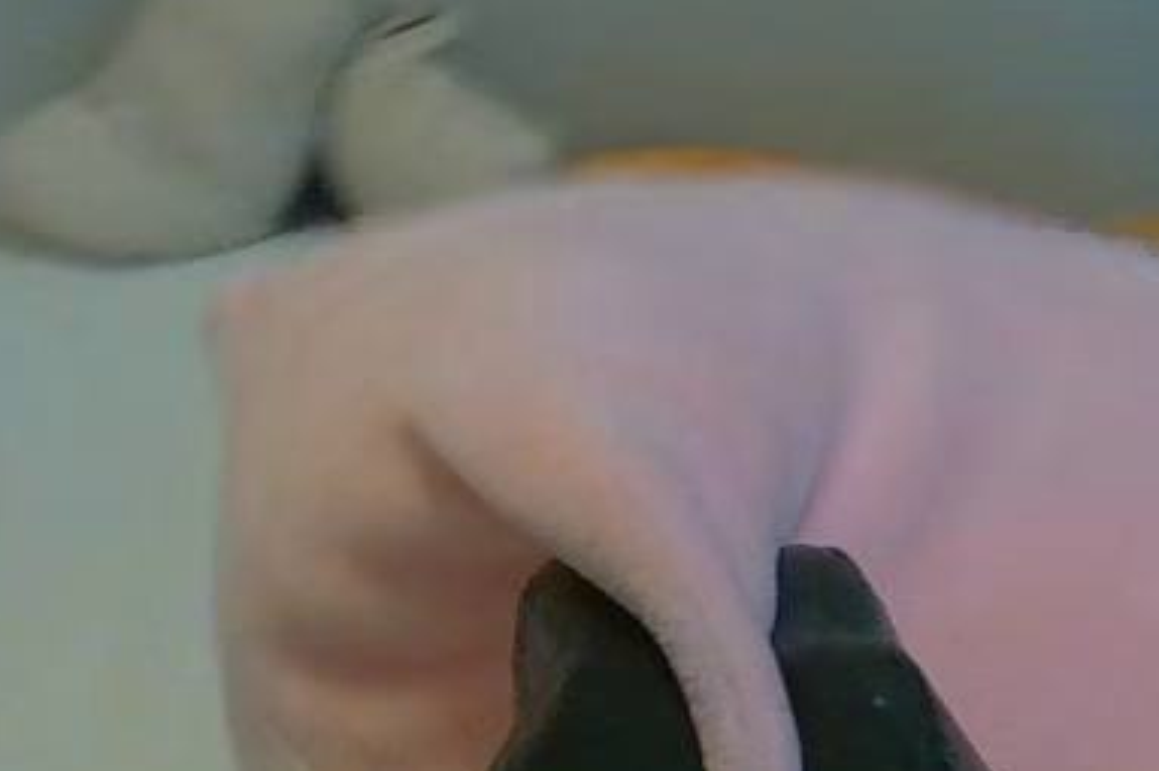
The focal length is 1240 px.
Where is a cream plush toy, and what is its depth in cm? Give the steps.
Pixel: (186, 143)
Edges: (146, 4), (310, 156)
Apparent size = √((310 - 146)² + (156 - 4)²) = 224 px
Real size ≈ 16.8 cm
Distance = focal length × real size / apparent size = 1240 × 16.8 / 224 = 93.0 cm
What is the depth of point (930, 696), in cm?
7.1
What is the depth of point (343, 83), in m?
0.980
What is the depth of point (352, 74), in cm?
97.9
